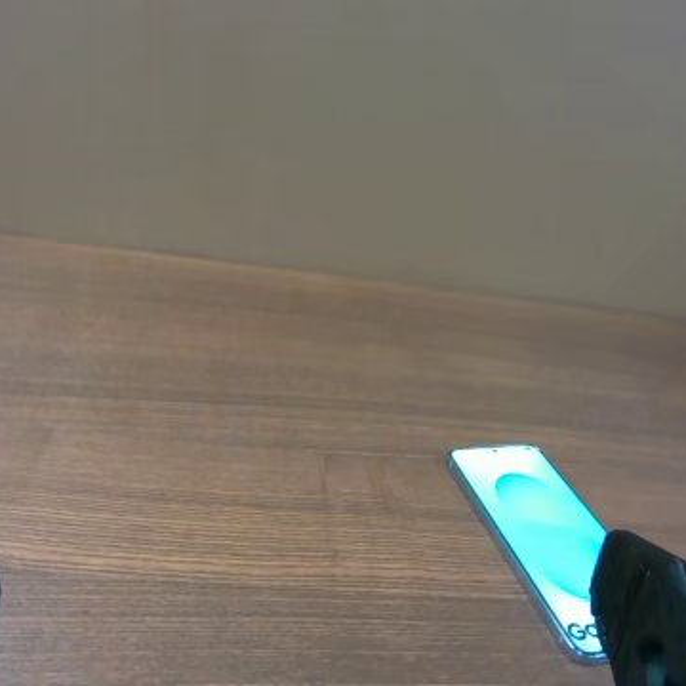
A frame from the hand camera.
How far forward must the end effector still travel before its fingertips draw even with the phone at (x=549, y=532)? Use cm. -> To be level with the phone at (x=549, y=532), the gripper must still advance 20 cm.
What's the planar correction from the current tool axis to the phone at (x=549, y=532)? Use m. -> To line the gripper up with the phone at (x=549, y=532) in its own frame, it should move 0.14 m to the right and 0.18 m down.
